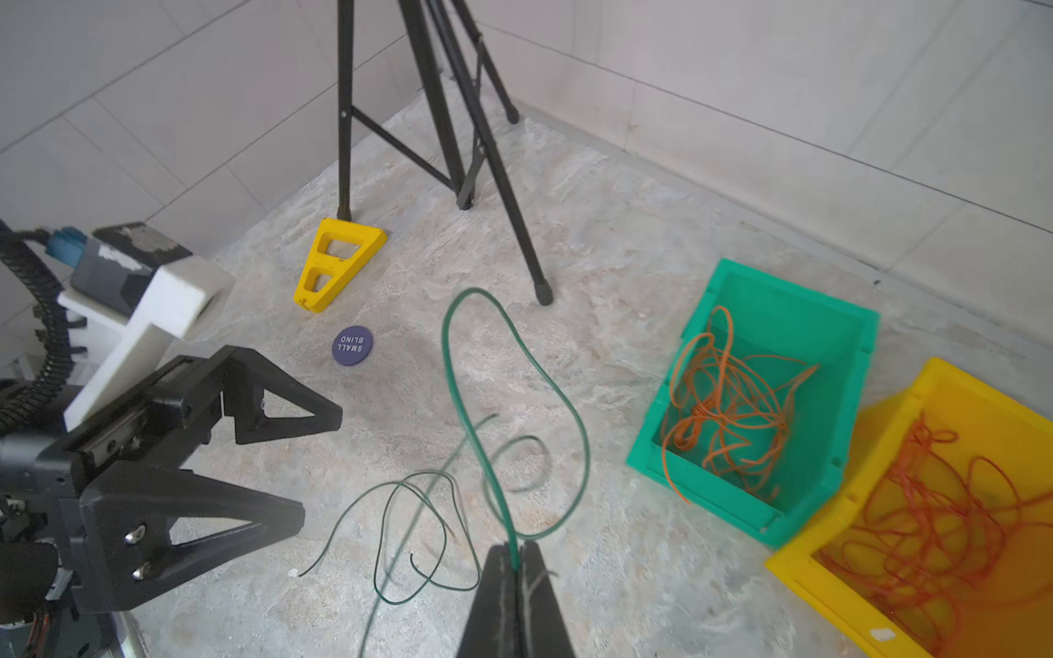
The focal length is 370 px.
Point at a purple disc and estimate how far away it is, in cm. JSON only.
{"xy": [352, 346], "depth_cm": 43.8}
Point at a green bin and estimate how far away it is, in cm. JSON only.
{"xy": [799, 297], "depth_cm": 30.4}
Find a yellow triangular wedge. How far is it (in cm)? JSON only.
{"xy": [335, 261], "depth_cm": 48.3}
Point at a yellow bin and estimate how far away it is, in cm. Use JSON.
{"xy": [939, 387], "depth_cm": 27.0}
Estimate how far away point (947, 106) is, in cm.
29.4
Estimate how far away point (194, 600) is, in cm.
34.5
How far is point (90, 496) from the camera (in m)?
0.154
